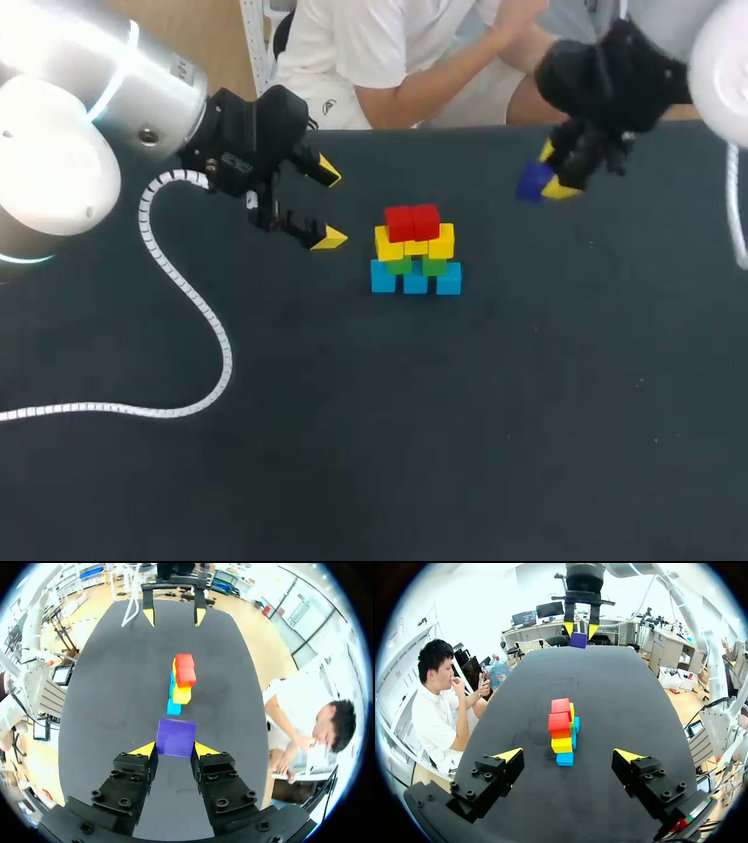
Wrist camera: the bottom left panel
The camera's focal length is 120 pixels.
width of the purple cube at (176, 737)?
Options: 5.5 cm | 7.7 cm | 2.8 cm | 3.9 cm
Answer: 2.8 cm
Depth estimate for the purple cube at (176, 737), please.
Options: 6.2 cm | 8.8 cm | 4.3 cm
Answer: 8.8 cm
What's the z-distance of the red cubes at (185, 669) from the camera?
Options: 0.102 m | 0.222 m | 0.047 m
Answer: 0.222 m
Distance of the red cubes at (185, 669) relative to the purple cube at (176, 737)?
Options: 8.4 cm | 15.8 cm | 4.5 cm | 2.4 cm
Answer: 15.8 cm
